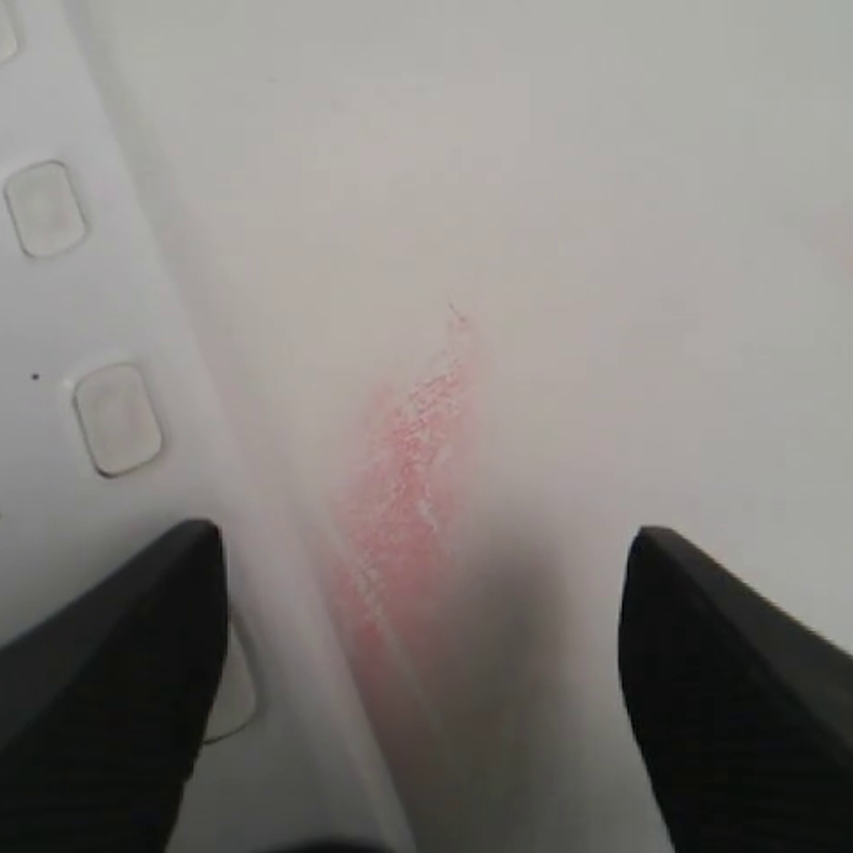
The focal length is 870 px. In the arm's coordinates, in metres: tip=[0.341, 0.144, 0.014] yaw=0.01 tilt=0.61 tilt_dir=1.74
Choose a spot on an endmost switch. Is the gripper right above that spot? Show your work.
Endmost switch: at (114, 404)
Going straight down, the gripper lands at: (438, 632)
Offset right in the image ≈ -0.051 m
Offset up in the image ≈ 0.035 m
Image right, in the arm's axes = (cos(yaw), sin(yaw)) = (cos(0.01), sin(0.01)) = (1.000, 0.010)
Image up, in the arm's axes = (-sin(yaw), cos(yaw)) = (-0.010, 1.000)
Move = offset right × image right + offset up × image up = -0.051 × (1.000, 0.010) + 0.035 × (-0.010, 1.000) = (-0.051, 0.034) m
Goal = tip + move = (0.341, 0.144) + (-0.051, 0.034) = (0.290, 0.178) m
Distance to move = √((-0.051)² + 0.034²) = 0.061 m
Lined up (within 0.02 m)? 0.061 ≥ 0.02, so no
